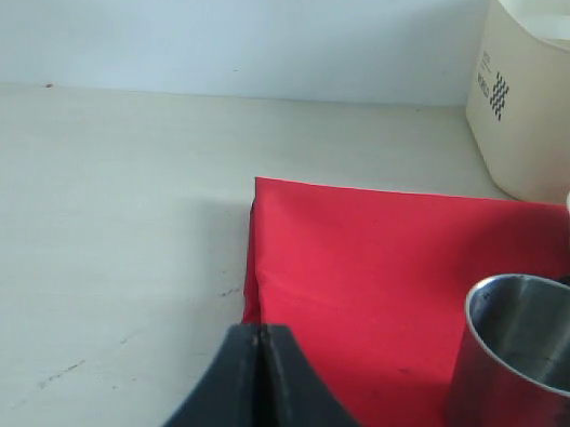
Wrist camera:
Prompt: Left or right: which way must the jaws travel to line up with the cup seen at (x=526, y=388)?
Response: With the gripper as reference, the cup seen at (x=526, y=388) sits to the right.

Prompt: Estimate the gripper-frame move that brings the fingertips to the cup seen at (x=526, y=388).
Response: Measured from the fingertips in the gripper's own frame, the cup seen at (x=526, y=388) lies 0.114 m right, 0.077 m down and 0.091 m forward.

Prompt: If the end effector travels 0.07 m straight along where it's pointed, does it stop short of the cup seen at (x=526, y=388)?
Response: Yep.

